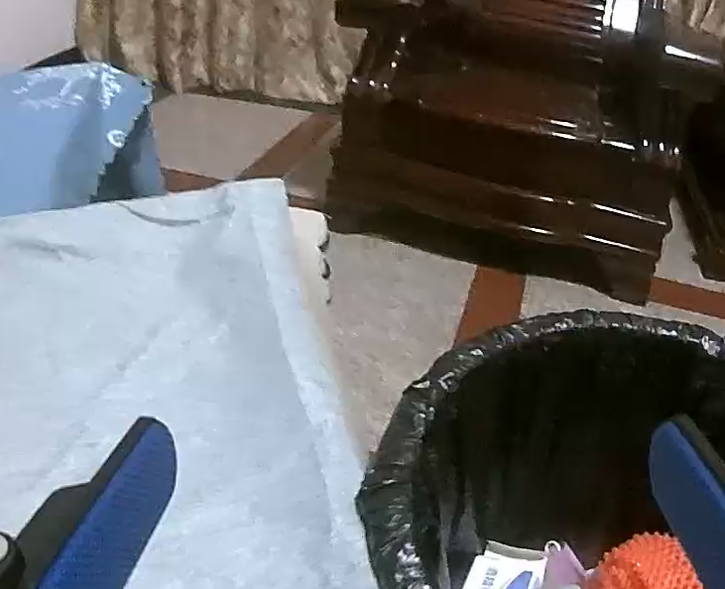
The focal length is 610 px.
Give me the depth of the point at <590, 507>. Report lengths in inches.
18.9 in.
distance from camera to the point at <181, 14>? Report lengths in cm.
210.6 cm.
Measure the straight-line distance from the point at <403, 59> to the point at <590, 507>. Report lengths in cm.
110.4 cm.
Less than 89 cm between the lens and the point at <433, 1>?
No.
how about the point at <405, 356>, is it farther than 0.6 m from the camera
Yes.
